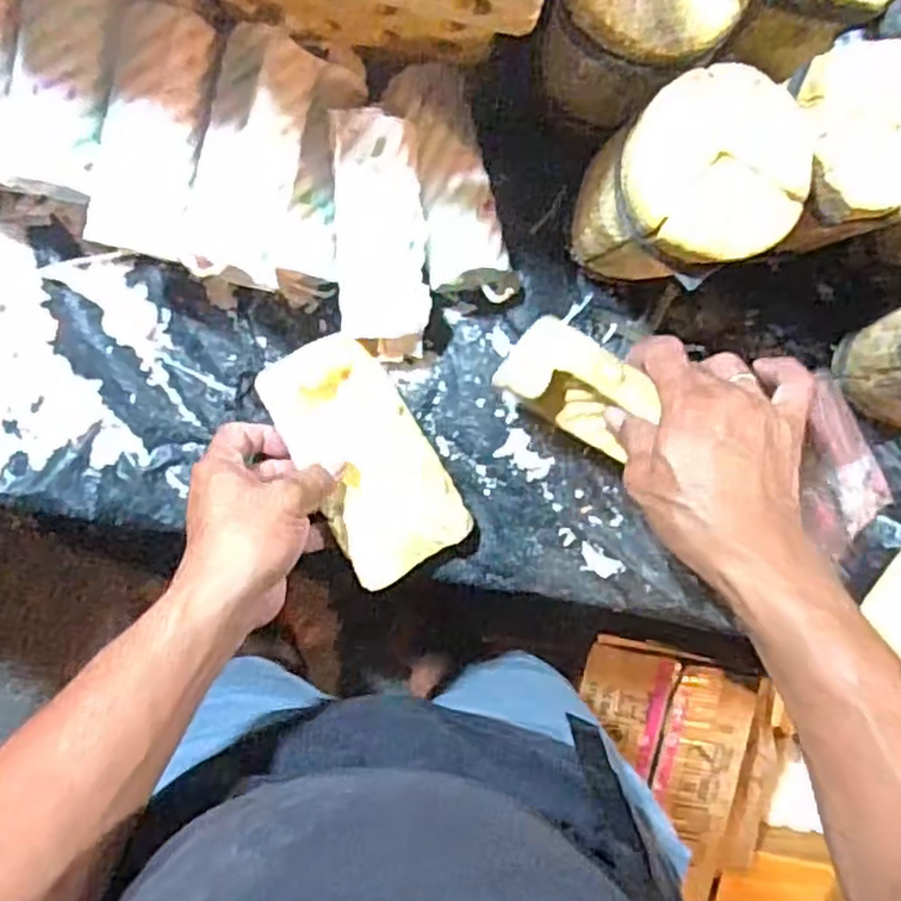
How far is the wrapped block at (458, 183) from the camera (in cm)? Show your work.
Endpoints: (426, 63), (491, 302)
Physical size ≈ 16.1 cm
Apparent size = sqrt((491 - 426)^2 + (302 - 63)^2) = 248 px
Focal length ≈ 780 px
Depth = focal length * physical size / apparent size = 780 * 16.1 / 248 = 50.6 cm
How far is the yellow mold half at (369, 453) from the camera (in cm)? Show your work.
Endpoints: (300, 347), (422, 563)
Physical size ≈ 16.5 cm
Apparent size = sqrt((422 - 300)^2 + (563 - 347)^2) = 248 px
Depth = focal length * physical size / apparent size = 780 * 16.5 / 248 = 51.9 cm
